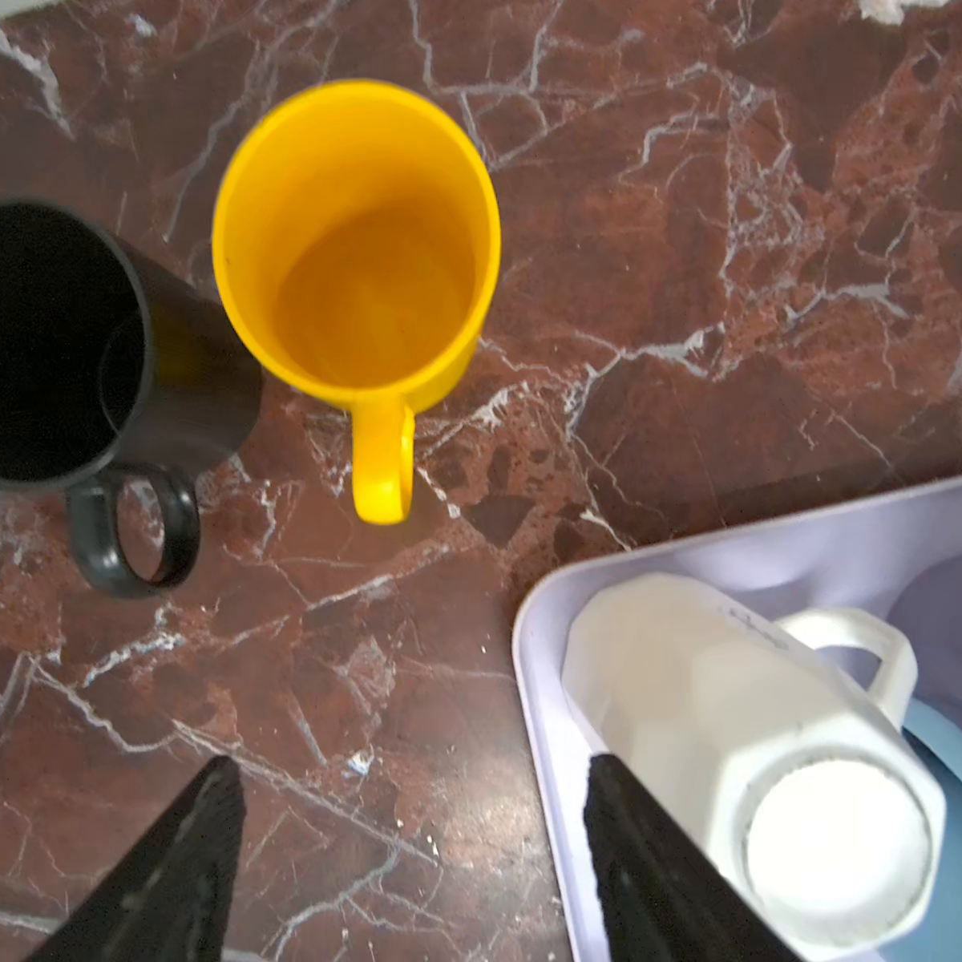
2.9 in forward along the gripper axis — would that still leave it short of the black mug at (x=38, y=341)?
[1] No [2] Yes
2
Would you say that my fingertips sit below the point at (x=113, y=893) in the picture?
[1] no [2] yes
1
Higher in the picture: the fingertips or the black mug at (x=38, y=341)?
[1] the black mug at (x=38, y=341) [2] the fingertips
1
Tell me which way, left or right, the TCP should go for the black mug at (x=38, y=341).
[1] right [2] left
2
